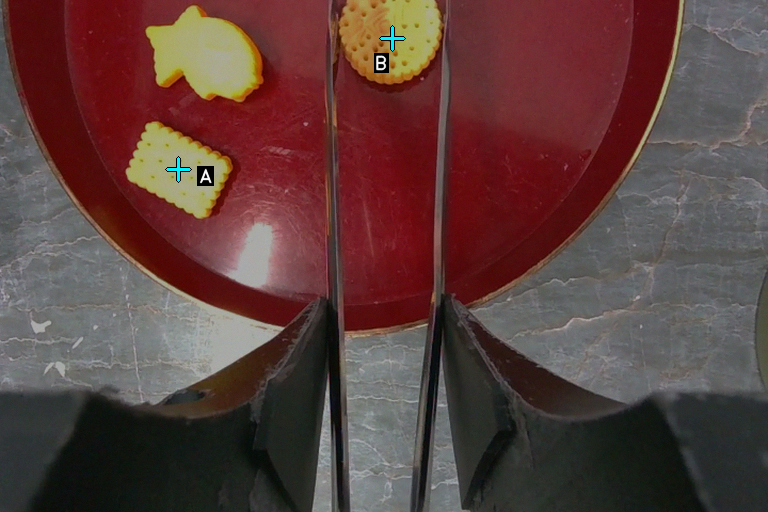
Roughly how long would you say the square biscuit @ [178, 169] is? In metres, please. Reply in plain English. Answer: 0.047 metres end to end.
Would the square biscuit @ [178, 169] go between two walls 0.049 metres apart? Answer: Yep.
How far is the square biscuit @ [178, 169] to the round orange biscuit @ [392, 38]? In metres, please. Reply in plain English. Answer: It comes to 0.120 metres.
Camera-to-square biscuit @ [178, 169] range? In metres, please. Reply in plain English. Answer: Somewhere near 0.224 metres.
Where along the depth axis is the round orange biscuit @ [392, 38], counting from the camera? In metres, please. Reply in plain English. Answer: 0.209 metres, roughly.
